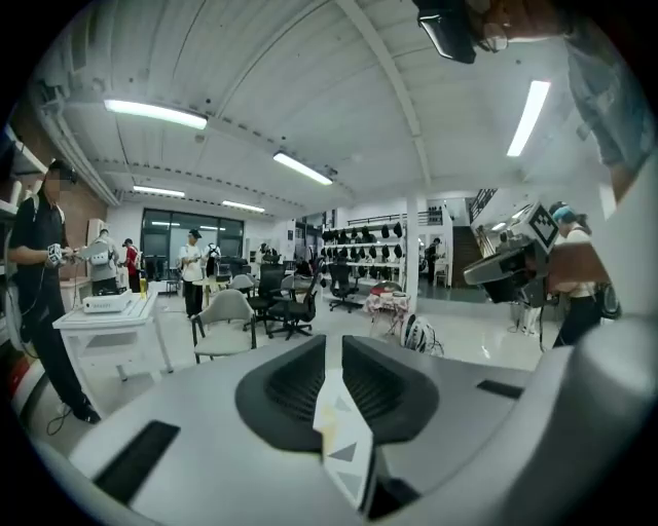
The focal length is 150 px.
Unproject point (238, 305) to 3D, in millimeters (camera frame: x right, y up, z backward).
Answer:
(-871, -396, -1281)

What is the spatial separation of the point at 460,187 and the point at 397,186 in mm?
1410

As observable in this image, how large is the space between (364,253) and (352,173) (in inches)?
68.72

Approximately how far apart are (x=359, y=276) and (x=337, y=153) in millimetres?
2488

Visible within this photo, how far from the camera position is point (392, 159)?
2.433 metres

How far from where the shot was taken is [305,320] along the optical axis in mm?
1877

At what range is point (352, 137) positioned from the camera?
1947 millimetres

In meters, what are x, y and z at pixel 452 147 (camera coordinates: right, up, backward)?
(1.952, 1.876, -1.779)

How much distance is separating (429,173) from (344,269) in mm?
2537

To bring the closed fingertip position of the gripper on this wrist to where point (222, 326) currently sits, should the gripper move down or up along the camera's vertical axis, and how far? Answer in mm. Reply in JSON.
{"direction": "down", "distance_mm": 964}

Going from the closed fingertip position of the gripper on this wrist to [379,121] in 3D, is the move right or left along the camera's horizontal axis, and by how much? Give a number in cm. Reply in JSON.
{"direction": "right", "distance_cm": 62.8}

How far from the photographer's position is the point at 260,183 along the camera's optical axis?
10.818 feet

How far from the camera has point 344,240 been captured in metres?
3.679

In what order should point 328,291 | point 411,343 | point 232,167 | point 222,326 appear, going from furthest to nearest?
point 328,291, point 232,167, point 222,326, point 411,343

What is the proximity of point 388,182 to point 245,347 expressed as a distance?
12.921 feet

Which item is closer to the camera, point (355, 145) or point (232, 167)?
point (355, 145)

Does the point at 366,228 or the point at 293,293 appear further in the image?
the point at 366,228

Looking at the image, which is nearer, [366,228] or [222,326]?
[222,326]

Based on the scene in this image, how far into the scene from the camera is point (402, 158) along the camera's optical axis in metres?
2.353

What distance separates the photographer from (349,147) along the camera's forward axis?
218.8 centimetres

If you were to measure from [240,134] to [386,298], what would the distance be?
114.18 inches

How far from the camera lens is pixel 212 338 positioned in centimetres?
102.1

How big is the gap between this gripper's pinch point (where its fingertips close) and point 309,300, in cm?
189.2

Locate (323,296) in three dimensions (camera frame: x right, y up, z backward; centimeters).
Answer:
(-23.2, -87.8, -399.2)

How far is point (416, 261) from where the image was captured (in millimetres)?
3254

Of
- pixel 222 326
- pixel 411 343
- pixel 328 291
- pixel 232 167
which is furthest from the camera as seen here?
pixel 328 291

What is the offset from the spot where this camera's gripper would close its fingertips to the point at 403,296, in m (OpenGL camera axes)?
(0.862, -0.357, -1.666)
